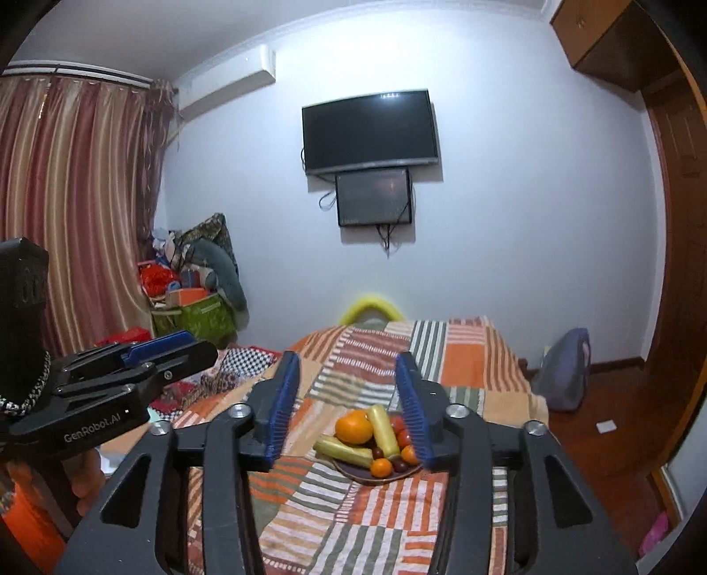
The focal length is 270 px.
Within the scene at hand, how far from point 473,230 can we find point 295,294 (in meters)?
1.12

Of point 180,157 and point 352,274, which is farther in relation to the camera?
point 180,157

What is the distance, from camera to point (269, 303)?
1.78 meters

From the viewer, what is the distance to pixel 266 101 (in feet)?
4.72

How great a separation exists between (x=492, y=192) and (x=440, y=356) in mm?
1025

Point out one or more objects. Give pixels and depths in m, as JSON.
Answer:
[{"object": "yellow cylinder", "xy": [382, 426], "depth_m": 0.436}]

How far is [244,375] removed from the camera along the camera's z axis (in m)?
1.02

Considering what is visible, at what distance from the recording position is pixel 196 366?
0.14 meters

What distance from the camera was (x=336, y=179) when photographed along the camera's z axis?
4.562ft

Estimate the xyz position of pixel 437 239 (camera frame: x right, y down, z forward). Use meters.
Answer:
(0.490, -0.285, 1.387)

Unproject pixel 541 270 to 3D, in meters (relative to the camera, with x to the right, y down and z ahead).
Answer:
(1.102, -0.126, 1.247)

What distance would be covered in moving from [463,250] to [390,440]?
1197mm

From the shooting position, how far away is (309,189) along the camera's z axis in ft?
4.97

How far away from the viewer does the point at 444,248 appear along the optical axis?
1.39 meters

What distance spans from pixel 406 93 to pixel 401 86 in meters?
0.11

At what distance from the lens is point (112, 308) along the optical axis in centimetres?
131.3

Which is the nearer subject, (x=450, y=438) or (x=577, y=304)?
(x=450, y=438)

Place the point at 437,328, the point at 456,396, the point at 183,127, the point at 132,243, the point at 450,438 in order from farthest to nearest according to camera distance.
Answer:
1. the point at 183,127
2. the point at 132,243
3. the point at 437,328
4. the point at 456,396
5. the point at 450,438
